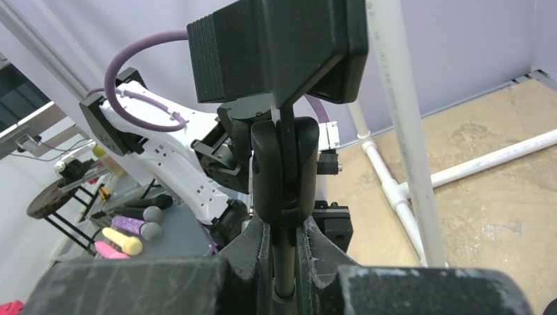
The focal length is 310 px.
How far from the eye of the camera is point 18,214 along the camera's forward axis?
8.100 feet

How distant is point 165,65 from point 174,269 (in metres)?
0.798

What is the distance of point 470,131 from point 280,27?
72.9cm

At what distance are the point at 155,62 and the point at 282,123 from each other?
29.44 inches

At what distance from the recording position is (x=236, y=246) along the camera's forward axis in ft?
0.300

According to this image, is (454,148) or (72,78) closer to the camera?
(454,148)

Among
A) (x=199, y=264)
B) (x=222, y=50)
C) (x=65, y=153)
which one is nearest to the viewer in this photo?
(x=199, y=264)

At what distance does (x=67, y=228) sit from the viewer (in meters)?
2.223

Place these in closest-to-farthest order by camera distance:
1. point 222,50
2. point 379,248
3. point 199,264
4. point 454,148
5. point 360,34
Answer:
point 199,264
point 360,34
point 222,50
point 379,248
point 454,148

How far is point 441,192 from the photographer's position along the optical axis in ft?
1.940

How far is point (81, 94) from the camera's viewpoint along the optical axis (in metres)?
0.788

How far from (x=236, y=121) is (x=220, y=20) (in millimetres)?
169

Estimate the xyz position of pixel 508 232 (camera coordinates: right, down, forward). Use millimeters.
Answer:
(377, 123, 481)

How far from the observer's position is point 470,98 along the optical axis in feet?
2.543

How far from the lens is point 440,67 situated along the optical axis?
74.6 centimetres

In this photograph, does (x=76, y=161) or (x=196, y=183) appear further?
(x=76, y=161)

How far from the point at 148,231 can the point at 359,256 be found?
0.597 metres

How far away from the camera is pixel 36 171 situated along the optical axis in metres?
2.711

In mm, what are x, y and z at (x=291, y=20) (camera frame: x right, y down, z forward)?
(3, -35, 78)

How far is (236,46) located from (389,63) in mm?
179

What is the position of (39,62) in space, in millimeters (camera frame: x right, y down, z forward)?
(-587, -232, 764)

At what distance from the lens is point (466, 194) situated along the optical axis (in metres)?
0.563

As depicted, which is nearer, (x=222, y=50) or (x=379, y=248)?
(x=222, y=50)
